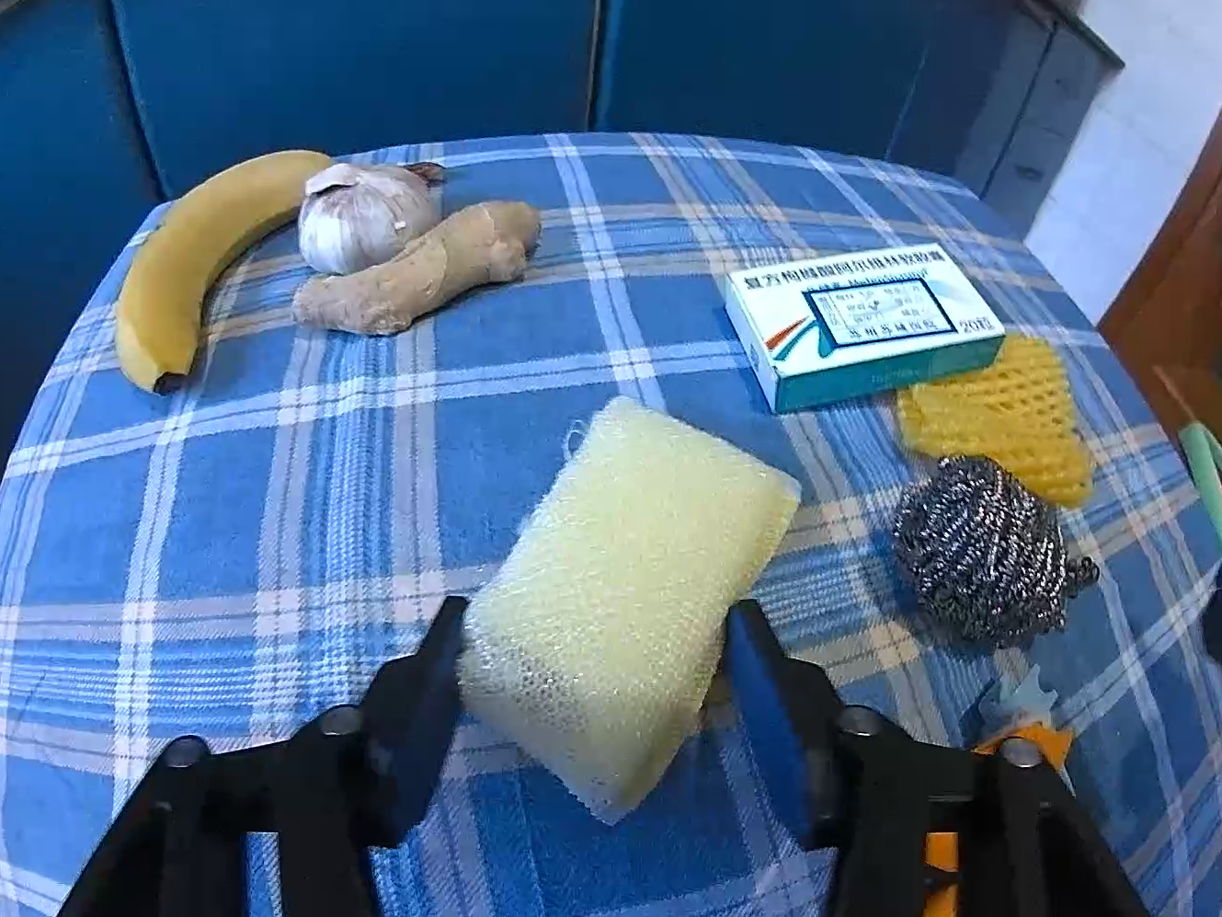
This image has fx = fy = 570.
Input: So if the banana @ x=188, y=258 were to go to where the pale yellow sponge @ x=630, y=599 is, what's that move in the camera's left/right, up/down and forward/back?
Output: right by 16.4 cm / down by 10.4 cm / back by 5.7 cm
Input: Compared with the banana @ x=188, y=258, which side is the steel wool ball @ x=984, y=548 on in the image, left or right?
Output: right
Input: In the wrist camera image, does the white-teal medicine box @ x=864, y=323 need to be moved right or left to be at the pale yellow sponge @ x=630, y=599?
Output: left
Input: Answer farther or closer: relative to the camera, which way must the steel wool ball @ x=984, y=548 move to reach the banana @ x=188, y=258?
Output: farther
